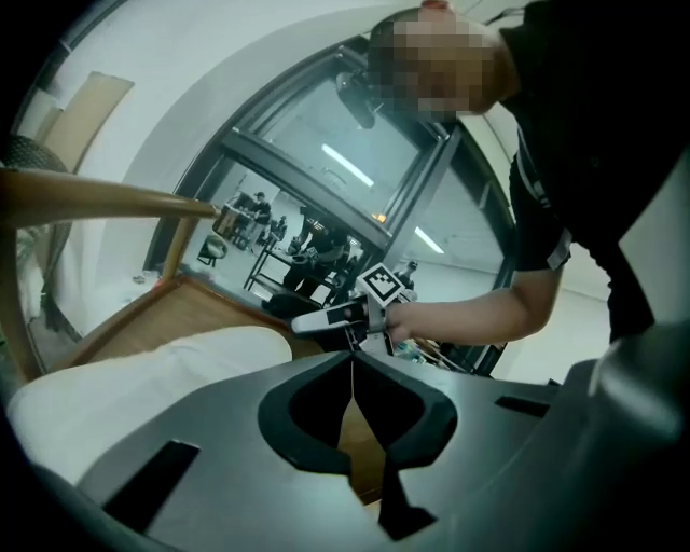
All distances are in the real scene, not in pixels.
(1) The spot at pixel (372,285) from the spot at pixel (438,335), distance?
Solution: 0.141 m.
(2) Camera-to-spot at pixel (219,251) range?
Solution: 1.108 m.
(3) What's the length of the vector from the spot at pixel (203,224) to the spot at pixel (292,342)?
Solution: 0.913 m.
